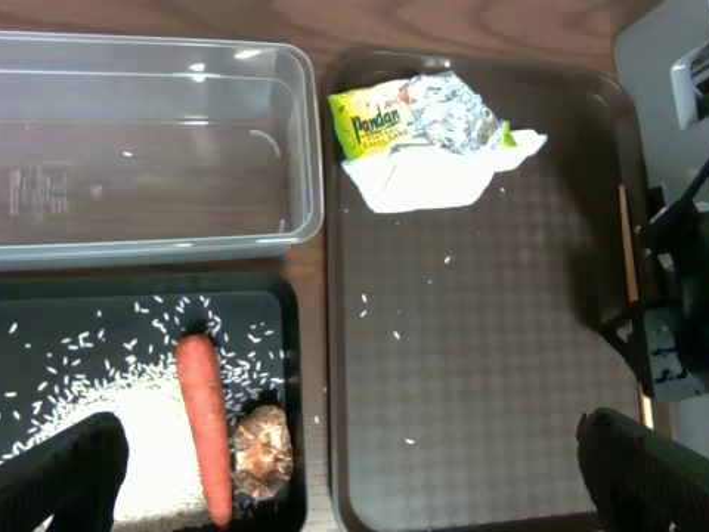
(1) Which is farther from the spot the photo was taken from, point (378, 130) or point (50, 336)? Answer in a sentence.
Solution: Between point (378, 130) and point (50, 336), the greater distance from the camera belongs to point (378, 130).
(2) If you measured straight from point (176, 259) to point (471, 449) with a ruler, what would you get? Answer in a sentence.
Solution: From point (176, 259) to point (471, 449) it is 27.2 cm.
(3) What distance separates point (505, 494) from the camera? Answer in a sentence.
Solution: In this image, the depth of point (505, 494) is roughly 38.4 cm.
